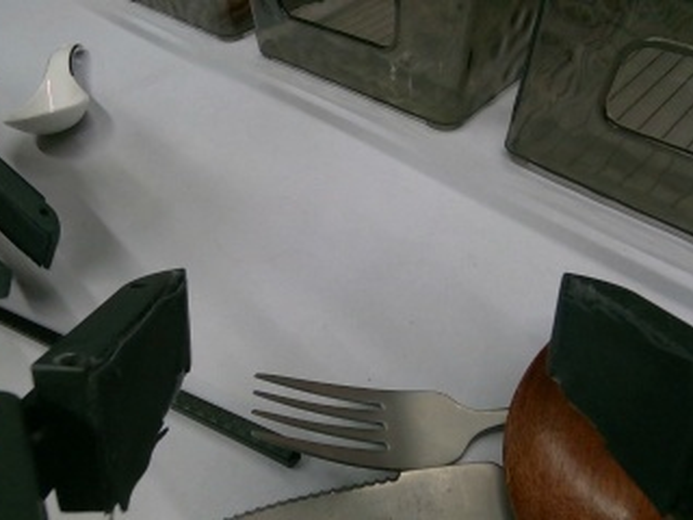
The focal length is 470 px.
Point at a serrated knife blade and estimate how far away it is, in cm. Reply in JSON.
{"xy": [451, 492], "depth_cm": 12.3}
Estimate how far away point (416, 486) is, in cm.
12.5
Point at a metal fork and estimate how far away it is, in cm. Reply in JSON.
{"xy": [419, 430], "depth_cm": 13.4}
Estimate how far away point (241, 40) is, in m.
0.320
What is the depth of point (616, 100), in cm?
23.0
